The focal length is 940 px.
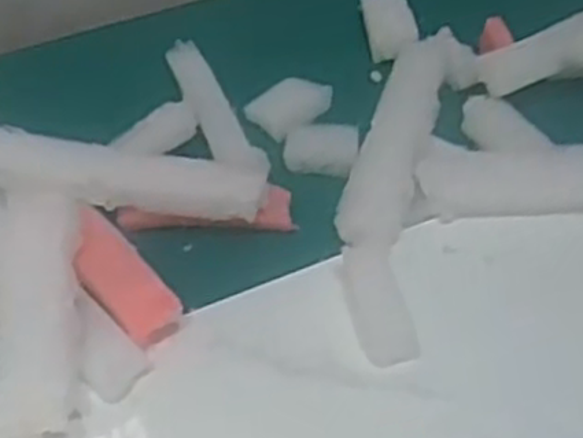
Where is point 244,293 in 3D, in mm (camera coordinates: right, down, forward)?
(-24, 38, 489)

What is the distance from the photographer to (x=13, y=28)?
2.219ft

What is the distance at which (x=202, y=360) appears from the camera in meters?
0.461

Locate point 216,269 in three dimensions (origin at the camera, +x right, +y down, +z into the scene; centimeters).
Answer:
(-4.0, 2.7, 50.8)

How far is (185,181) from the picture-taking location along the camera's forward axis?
526 mm

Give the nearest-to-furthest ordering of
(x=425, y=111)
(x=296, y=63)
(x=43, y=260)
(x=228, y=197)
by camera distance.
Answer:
(x=43, y=260) < (x=228, y=197) < (x=425, y=111) < (x=296, y=63)

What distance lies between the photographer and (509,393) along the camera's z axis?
0.439 metres

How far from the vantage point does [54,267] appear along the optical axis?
452 mm

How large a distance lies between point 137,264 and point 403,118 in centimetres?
17.9

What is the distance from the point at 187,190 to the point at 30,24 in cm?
24.0

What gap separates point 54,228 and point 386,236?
168 millimetres

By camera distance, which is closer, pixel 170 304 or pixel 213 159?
pixel 170 304

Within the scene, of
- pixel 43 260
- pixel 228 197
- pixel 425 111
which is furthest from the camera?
pixel 425 111

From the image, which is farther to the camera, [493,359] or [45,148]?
[45,148]

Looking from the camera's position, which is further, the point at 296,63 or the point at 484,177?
the point at 296,63

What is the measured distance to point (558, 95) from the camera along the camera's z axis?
23.18 inches

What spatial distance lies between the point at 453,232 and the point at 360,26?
0.207 m

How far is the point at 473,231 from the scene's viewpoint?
0.514m

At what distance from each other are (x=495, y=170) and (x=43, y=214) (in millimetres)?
247

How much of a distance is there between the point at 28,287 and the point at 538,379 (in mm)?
245

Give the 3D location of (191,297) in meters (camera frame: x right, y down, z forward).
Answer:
(-0.052, 0.041, 0.490)

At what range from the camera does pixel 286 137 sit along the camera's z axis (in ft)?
1.884

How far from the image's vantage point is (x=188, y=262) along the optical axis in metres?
0.514
